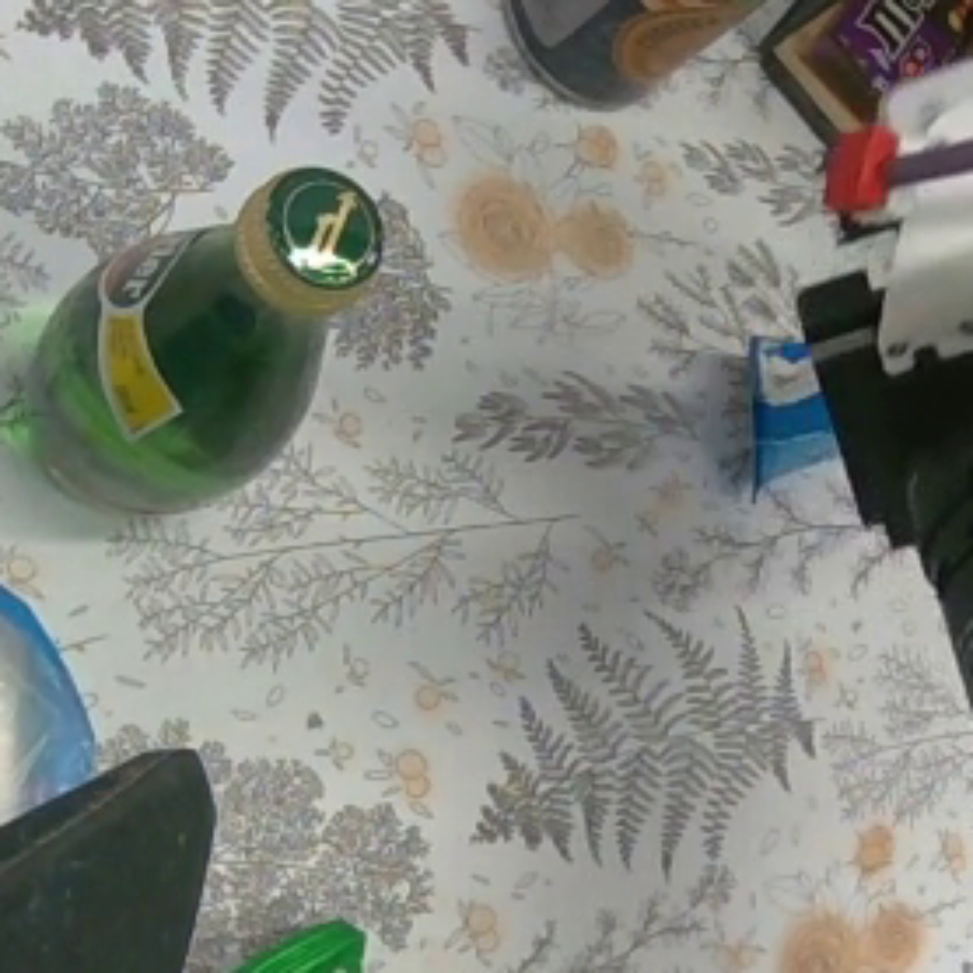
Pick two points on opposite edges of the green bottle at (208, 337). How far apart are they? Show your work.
Physical size ≈ 6.1 cm
Edges: (158, 238), (268, 457)
Size in the image = √((268 − 158)² + (457 − 238)²) = 245 px
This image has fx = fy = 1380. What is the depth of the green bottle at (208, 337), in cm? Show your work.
Depth = focal length × physical size ÷ size in the image = 1380 × 6.1 ÷ 245 = 34.4 cm
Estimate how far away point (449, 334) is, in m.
0.492
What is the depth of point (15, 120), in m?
0.420
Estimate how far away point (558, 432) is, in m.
0.512
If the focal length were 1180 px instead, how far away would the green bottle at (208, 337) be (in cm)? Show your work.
Depth = focal length × physical size ÷ size in the image = 1180 × 6.1 ÷ 245 = 29.4 cm
